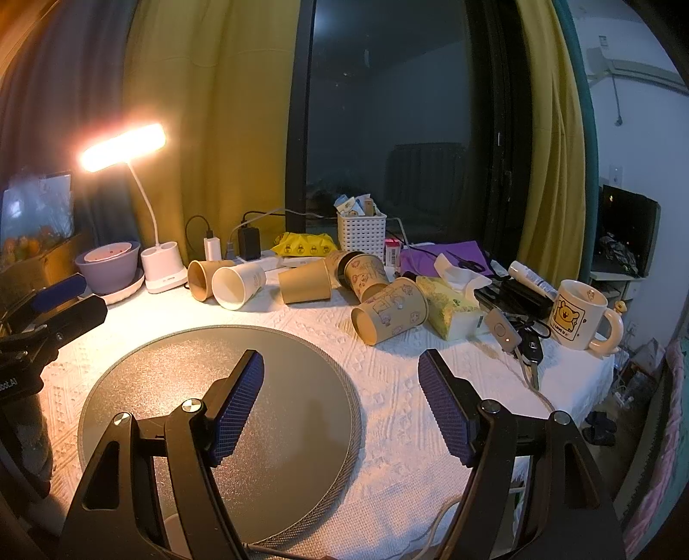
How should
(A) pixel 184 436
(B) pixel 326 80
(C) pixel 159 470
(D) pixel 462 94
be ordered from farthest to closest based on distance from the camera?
(D) pixel 462 94 → (B) pixel 326 80 → (C) pixel 159 470 → (A) pixel 184 436

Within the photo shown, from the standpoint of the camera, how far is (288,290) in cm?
41.7

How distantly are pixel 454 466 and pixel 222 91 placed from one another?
2.405 feet

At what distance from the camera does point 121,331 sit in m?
0.318

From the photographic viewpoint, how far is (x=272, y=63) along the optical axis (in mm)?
419

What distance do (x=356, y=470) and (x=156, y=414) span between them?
20.8 cm

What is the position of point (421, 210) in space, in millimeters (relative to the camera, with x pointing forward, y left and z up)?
(931, -304, 270)

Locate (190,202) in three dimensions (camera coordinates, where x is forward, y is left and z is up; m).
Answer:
(0.506, 0.335, 0.182)

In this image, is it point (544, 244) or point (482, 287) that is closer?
point (482, 287)

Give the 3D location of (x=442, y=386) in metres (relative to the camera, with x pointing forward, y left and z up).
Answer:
(0.087, -0.038, -0.038)

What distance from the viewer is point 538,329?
1.108 feet

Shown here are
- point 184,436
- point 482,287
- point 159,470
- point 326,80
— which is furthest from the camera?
point 326,80

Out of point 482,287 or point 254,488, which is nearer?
point 254,488

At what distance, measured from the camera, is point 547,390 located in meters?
0.232

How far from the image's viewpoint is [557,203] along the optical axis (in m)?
0.728

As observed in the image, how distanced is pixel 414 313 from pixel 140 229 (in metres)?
0.592

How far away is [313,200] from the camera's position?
72.8 centimetres

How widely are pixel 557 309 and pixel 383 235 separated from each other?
1.304ft

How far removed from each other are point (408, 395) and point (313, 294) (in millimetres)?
228

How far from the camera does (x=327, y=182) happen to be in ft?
2.396

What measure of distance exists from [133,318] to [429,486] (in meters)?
0.487

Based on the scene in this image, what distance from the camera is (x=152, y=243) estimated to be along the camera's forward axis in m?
0.487

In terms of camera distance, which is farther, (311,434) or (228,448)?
(311,434)
